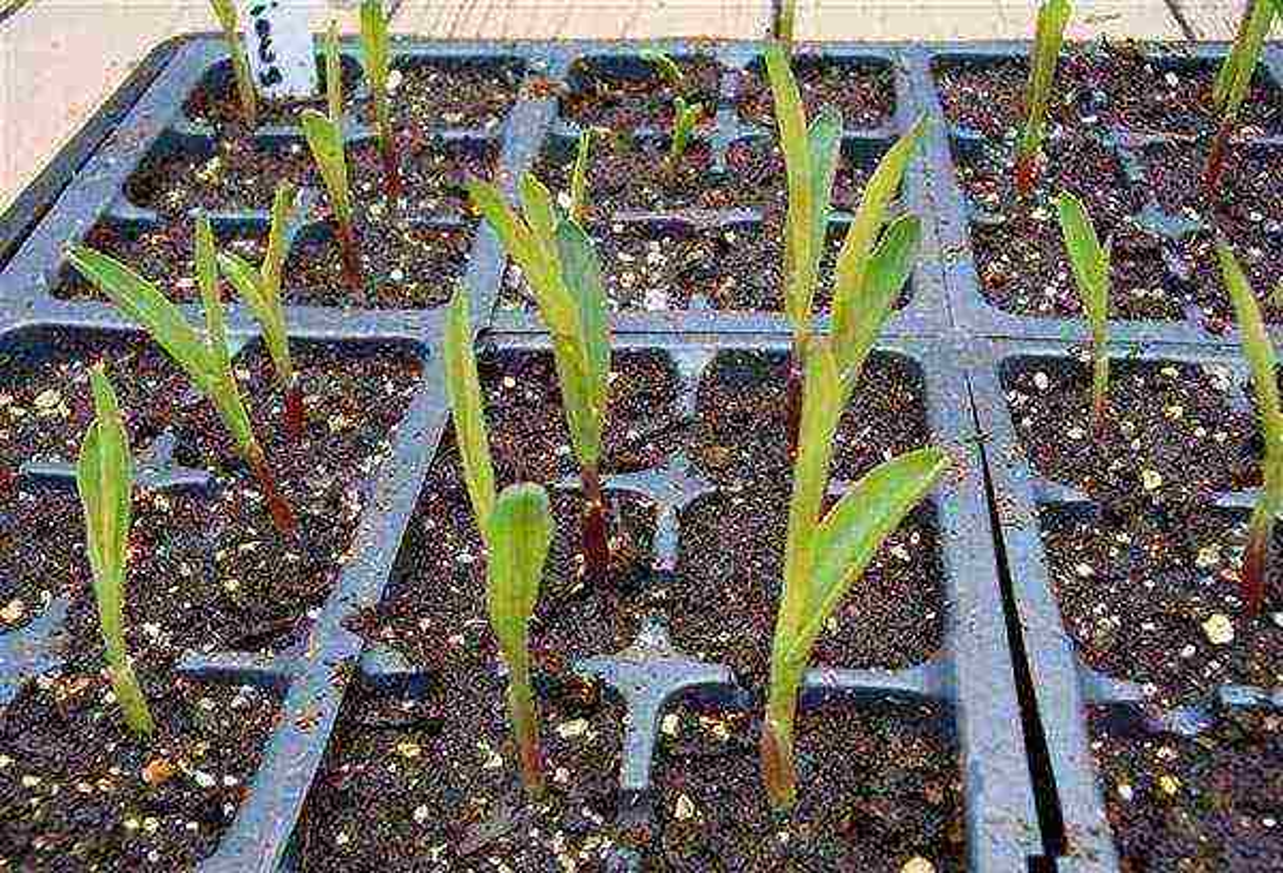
Going straight from the seedling shoot near (567, 328) to the reddish stem near (595, 529) covers 0.044 meters.
Between the point at (253, 133) and the reddish stem near (595, 529), the one closer to the camera is the reddish stem near (595, 529).
distance from the point at (948, 726) to the green leaf near (469, 409) is roughly 0.096 meters
The difference in camera distance, the point at (1012, 456) minus the green leaf near (469, 409), is 0.080 meters.
Given the point at (210, 531) and the young sprout near (826, 553), the farther one from the lens is the point at (210, 531).
